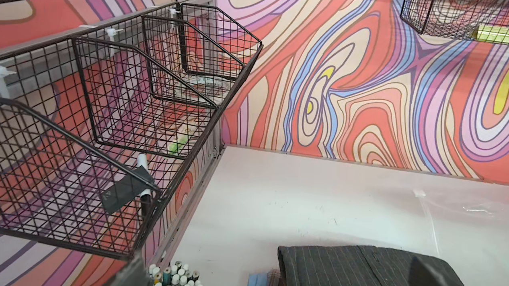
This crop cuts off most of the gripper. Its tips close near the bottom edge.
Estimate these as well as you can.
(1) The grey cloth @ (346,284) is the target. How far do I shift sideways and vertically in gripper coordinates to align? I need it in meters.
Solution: right: 0.085; down: 0.229
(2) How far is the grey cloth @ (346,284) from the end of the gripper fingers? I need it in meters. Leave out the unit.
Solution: 0.286
